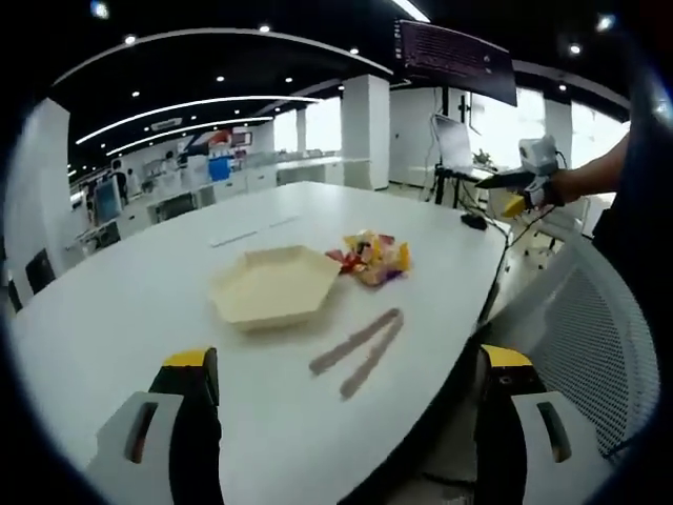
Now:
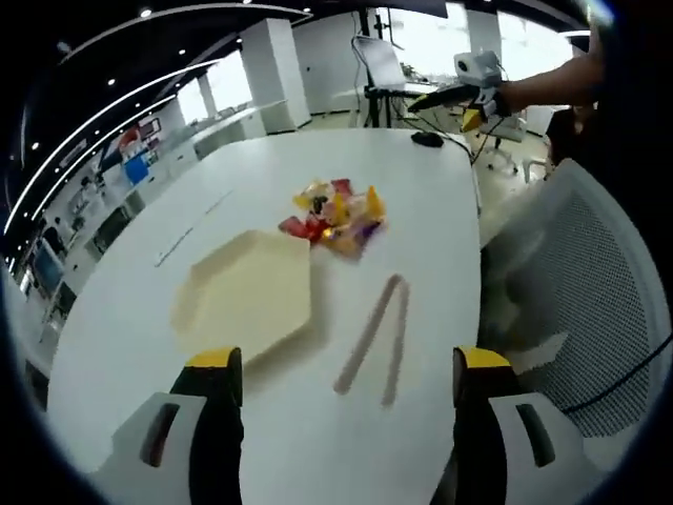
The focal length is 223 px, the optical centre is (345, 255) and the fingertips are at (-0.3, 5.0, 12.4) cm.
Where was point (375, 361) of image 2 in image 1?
[352, 360]
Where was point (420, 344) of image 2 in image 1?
[393, 361]
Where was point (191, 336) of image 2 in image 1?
[225, 297]
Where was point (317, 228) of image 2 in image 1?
[352, 261]
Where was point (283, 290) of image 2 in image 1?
[307, 291]
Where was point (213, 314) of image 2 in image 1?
[247, 289]
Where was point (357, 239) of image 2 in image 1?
[378, 276]
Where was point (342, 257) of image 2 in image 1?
[363, 286]
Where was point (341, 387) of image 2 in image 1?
[316, 369]
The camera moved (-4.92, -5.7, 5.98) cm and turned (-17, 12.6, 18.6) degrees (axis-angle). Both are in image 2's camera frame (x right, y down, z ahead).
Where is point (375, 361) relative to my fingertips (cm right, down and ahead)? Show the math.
Same point in image 1: (352, 360)
Lens distortion: small
Corrected for the turn = (352, 360) rotated by (17, -12.6, -18.6) degrees = (325, 289)
Shift in y = 289 - 361 = -72 px
Pixels from centre = 289 - 255 = 34 px
Depth = (focal length * move down - pixels from centre * move ahead) / shift = (223 * (-5.7) - 34 * 5.98) / (-72) = (-1271.1 - 203.32) / (-72) = -1474.42 / (-72) = 20.5 cm
Right of the camera ~ 3.0 cm
Down from the camera ~ 10.6 cm
Offset = (right, down, depth) - fingertips = (3.0, 10.6, 20.5) - (-0.3, 5.0, 12.4) = (3.3, 5.6, 8.1) cm
Between the fingers? no
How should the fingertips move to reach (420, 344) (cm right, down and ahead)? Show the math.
Same point in image 1: (393, 361)
Lens distortion: small
Corrected for the turn = (393, 361) rotated by (17, -12.6, -18.6) degrees = (360, 276)
Shift in y = 276 - 344 = -68 px
Pixels from centre = 276 - 255 = 21 px
Depth = (focal length * move down - pixels from centre * move ahead) / shift = (223 * (-5.7) - 21 * 5.98) / (-68) = (-1271.1 - 125.58) / (-68) = -1396.68 / (-68) = 20.5 cm
Right of the camera ~ 7.6 cm
Down from the camera ~ 9.1 cm
Offset = (right, down, depth) - fingertips = (7.6, 9.1, 20.5) - (-0.3, 5.0, 12.4) = (7.9, 4.1, 8.1) cm
Between the fingers? no
